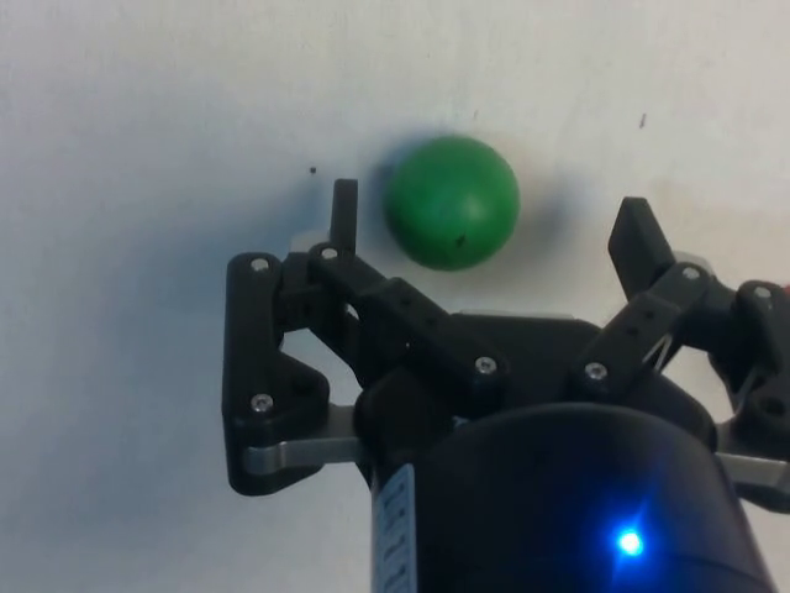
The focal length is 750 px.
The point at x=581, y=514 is 17 centimeters above the tabletop.
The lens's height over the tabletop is 24 centimeters.
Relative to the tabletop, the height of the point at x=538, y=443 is 16 centimeters.
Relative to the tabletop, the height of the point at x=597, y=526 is 18 centimeters.
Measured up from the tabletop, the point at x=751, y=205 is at 0 centimeters.
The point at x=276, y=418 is 13 centimeters above the tabletop.
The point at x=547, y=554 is 18 centimeters above the tabletop.
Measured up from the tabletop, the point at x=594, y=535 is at 18 centimeters.
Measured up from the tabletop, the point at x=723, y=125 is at 0 centimeters.
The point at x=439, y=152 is 2 centimeters above the tabletop.
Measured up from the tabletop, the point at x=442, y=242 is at 4 centimeters.
